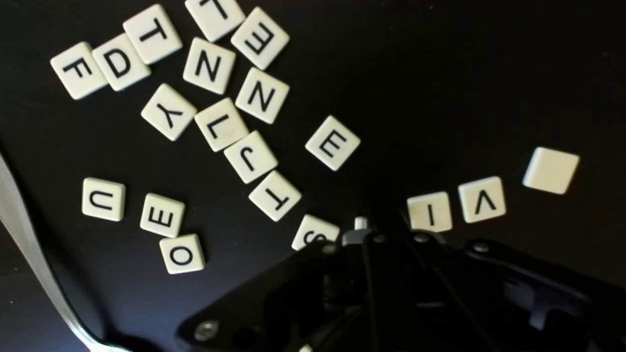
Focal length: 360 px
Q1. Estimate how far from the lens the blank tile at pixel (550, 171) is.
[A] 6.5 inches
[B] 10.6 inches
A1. A

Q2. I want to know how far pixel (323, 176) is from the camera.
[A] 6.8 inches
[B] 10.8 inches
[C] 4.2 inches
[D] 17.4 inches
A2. A

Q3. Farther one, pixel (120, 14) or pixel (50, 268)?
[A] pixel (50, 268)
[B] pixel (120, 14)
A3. A

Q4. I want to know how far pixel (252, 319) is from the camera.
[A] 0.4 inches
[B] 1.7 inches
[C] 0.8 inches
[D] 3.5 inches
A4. D

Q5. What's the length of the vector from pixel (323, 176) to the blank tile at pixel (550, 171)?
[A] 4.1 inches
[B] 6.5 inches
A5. A

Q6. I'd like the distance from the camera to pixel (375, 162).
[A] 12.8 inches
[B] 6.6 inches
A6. B

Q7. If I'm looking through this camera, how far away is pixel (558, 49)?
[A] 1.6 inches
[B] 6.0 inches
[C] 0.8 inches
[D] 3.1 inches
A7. B

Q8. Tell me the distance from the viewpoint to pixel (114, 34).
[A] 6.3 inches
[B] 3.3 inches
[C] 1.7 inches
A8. A

